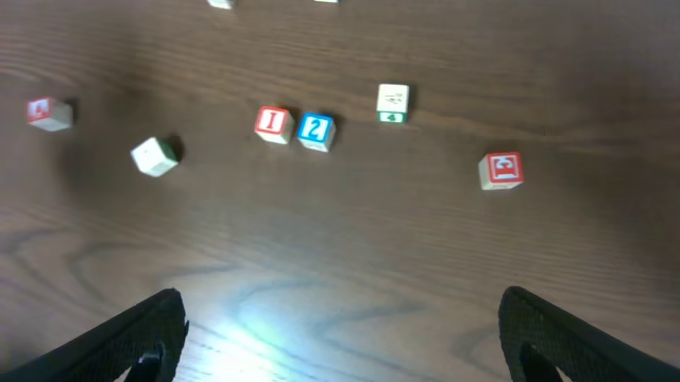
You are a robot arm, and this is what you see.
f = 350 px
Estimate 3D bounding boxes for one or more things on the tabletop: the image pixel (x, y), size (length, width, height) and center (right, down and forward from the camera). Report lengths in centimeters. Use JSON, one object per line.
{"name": "red number block", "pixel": [502, 170], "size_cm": [3.3, 3.2, 3.1], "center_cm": [15.6, -1.7, 33.9]}
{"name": "blue number block", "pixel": [316, 132], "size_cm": [3.4, 3.3, 3.1], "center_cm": [-2.4, -6.1, 37.2]}
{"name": "red number block", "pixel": [276, 125], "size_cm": [3.4, 3.3, 3.1], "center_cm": [-7.0, -7.0, 38.0]}
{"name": "green number block", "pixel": [154, 157], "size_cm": [3.5, 3.2, 3.1], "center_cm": [-20.8, -3.7, 39.2]}

